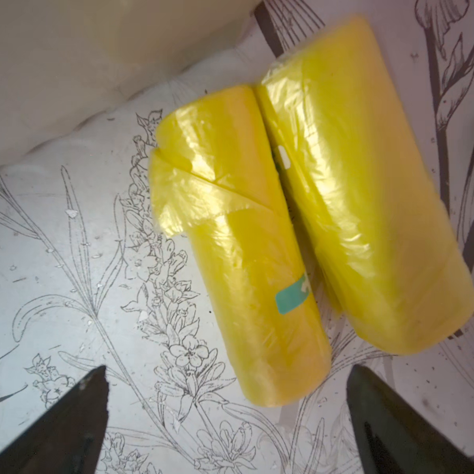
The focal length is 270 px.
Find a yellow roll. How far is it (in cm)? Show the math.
Position in the image: (218, 200)
Endpoints: (189, 104), (279, 405)
Size in the image = sqrt((279 - 189)^2 + (405 - 104)^2) = 314 px
Actual size: about 12.9 cm
Depth = focal length * actual size / size in the image = 270 * 12.9 / 314 = 11.1 cm
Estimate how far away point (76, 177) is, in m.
0.148
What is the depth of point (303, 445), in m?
0.180
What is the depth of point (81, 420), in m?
0.079
